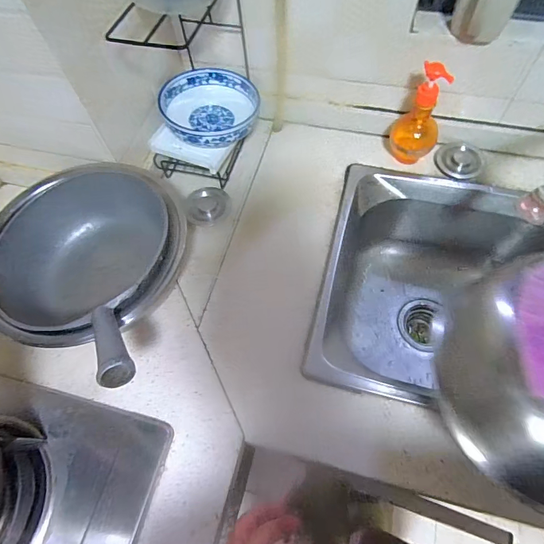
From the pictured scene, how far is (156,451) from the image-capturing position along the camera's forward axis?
0.488 metres

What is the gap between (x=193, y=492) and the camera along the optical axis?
18.45 inches

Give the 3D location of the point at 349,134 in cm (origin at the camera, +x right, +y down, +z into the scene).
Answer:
(15.5, -27.4, 74.8)

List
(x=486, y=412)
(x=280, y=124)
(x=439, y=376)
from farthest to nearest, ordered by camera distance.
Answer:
(x=280, y=124) > (x=439, y=376) > (x=486, y=412)

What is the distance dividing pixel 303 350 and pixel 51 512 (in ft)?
1.229

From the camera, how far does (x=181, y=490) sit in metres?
0.471

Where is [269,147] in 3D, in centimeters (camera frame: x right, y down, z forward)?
(-0.4, -24.6, 74.3)

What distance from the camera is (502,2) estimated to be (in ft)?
1.635

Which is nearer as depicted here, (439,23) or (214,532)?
(214,532)

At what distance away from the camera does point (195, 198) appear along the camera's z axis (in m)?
0.655

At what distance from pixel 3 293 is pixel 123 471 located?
30.4 cm

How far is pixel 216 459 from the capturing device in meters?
0.486

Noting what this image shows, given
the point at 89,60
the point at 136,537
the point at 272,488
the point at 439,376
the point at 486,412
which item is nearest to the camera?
the point at 486,412

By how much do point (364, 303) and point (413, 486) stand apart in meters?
0.373

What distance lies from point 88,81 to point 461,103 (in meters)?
0.600

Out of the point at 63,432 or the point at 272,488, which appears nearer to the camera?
the point at 63,432

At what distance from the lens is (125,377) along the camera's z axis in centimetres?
40.1

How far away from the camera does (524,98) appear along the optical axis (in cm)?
62.7

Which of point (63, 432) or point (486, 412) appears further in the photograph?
point (63, 432)

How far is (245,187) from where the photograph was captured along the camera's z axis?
0.698 metres

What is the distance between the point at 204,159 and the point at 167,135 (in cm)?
7.4

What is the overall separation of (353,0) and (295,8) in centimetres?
8.6

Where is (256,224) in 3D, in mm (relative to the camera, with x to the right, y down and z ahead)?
(-27, -85, 662)
